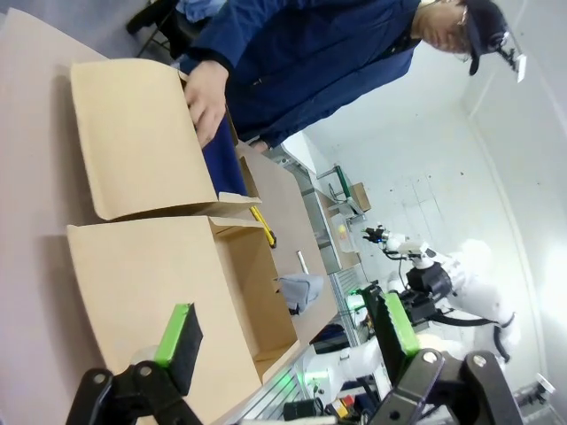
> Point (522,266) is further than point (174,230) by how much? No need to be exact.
2.5 m
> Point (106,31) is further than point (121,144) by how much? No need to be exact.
1.1 m
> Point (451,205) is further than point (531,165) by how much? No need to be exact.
0.7 m
